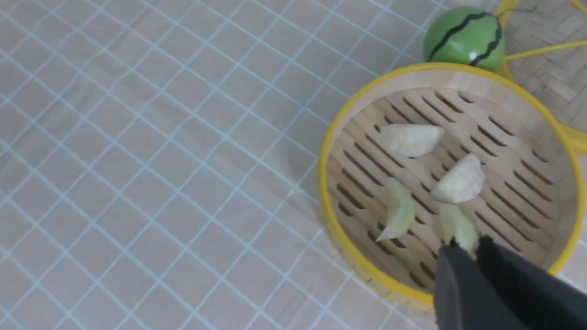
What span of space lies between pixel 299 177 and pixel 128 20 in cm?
30.0

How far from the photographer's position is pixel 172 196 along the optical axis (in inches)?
17.92

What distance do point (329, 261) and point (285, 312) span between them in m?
0.064

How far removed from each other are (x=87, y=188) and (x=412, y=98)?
14.18 inches

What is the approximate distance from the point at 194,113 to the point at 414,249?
27.8 centimetres

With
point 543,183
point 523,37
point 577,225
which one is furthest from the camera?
point 523,37

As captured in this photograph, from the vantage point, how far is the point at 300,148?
0.455 metres

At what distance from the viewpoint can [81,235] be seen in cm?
45.3

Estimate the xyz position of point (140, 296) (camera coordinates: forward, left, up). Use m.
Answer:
(0.424, 0.151, -0.131)

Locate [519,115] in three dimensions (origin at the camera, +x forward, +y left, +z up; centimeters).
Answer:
(40.1, -21.3, 4.7)

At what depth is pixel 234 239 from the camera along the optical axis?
0.431 m

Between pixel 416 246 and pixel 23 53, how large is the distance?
52.1 cm

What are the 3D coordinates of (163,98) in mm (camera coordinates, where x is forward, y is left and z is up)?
(496, 149, 76)

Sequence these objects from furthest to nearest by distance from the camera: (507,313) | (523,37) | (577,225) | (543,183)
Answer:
1. (523,37)
2. (543,183)
3. (577,225)
4. (507,313)

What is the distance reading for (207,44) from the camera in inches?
20.14

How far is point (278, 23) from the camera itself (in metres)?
0.508

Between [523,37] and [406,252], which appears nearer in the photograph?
[406,252]

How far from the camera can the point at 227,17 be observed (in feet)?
1.706

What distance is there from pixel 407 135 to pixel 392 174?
0.040 metres

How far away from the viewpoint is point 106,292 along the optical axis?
43.0 centimetres

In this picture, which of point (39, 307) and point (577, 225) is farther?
point (39, 307)

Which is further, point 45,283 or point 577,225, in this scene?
point 45,283

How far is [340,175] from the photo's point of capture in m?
0.413
